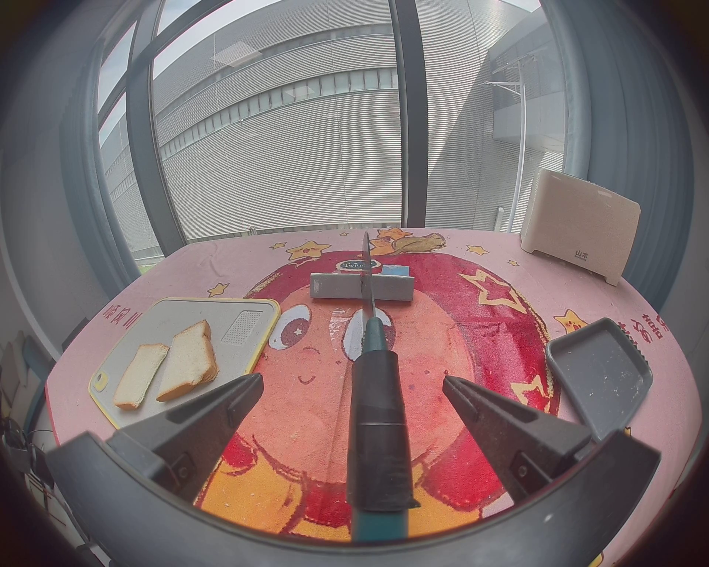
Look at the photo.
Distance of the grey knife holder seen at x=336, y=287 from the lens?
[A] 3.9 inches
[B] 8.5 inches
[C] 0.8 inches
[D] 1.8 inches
[B]

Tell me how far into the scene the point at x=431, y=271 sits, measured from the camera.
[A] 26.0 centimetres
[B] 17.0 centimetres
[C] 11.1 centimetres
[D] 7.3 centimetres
[A]

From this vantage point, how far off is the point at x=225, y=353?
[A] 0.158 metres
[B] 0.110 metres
[A]

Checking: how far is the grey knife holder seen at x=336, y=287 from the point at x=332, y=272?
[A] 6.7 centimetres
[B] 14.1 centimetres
[A]

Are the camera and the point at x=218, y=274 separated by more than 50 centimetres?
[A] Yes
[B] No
[B]

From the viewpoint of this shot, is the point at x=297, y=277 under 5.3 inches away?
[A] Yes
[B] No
[B]

